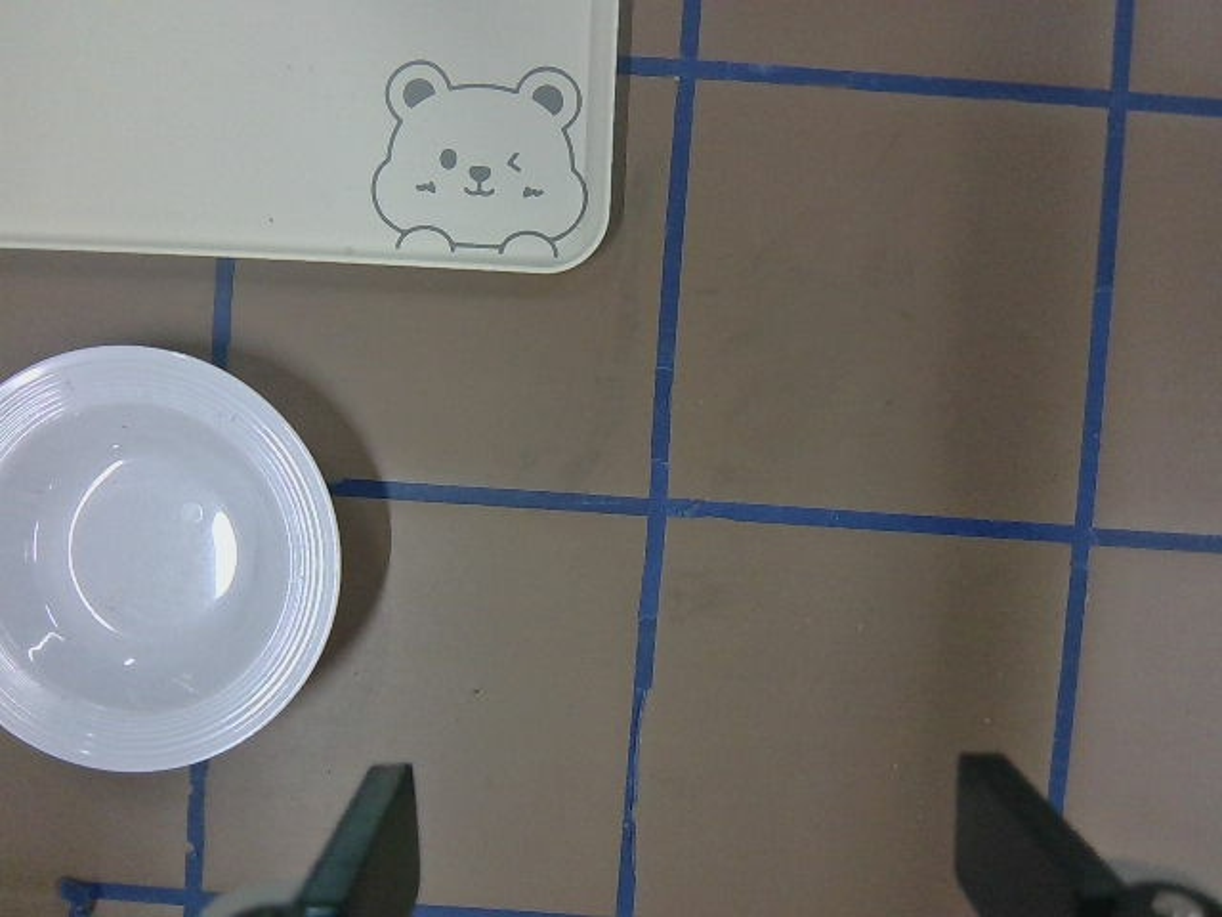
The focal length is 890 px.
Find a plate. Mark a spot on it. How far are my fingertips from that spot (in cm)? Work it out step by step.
Where the fingertips would meet: pixel (680, 778), depth ≈ 16.0 cm
Plate: pixel (172, 535), depth ≈ 48.7 cm
Ahead = object depth - fingertip depth = 48.7 - 16.0 = 32.7 cm
Right of the fingertips ≈ -25.4 cm
Down from the fingertips ≈ -1.5 cm
Distance = √(ahead² + right² + down²) = √(32.7² + (-25.4)² + (-1.5)²) = 41.4 cm
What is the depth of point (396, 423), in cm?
49.0
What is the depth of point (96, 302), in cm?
48.6
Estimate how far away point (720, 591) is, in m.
0.495
